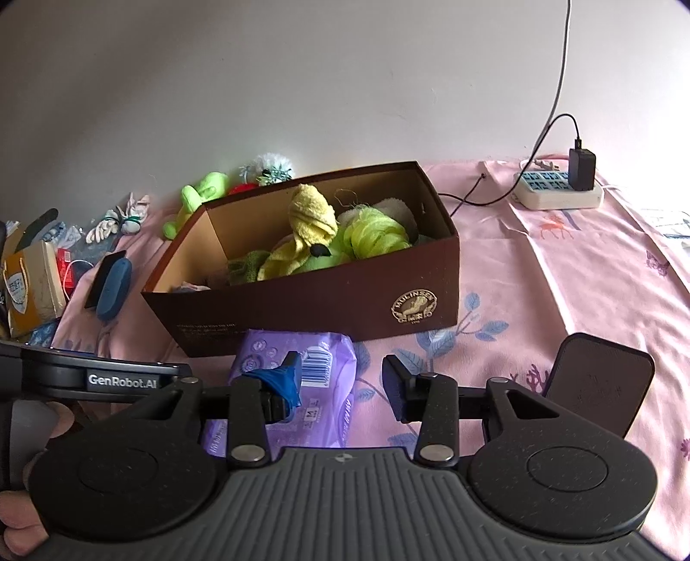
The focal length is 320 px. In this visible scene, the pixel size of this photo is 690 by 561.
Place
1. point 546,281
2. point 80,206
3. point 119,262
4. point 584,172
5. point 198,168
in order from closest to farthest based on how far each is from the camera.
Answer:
1. point 546,281
2. point 584,172
3. point 119,262
4. point 198,168
5. point 80,206

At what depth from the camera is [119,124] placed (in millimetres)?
613

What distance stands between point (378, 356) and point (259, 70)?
59.8cm

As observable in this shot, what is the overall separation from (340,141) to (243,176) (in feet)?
0.72

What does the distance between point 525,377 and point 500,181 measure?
16.57 inches

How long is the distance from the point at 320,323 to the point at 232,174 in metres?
0.56

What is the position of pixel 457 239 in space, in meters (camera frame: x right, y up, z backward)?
(0.094, 0.034, -0.253)

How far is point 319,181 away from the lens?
0.43 m

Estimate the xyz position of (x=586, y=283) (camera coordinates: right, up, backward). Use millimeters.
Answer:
(302, -4, -317)

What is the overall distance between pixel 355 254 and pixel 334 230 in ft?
0.12

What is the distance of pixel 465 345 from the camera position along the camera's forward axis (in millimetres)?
301

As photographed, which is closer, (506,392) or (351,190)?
(506,392)

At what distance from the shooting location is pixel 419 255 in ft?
0.84

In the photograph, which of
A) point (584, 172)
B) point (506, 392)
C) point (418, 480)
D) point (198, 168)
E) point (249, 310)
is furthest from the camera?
point (198, 168)

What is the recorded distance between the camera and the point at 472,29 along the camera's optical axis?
1.481 ft

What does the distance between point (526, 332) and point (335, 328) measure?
0.20 metres

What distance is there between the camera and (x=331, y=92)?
574 millimetres

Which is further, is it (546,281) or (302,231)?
(546,281)

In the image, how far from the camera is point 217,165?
27.21 inches

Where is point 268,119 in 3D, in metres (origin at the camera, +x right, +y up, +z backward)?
(-0.162, 0.345, -0.619)

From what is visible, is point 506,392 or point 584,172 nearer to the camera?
point 506,392

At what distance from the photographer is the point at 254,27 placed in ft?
1.59

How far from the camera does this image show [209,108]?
1.971ft
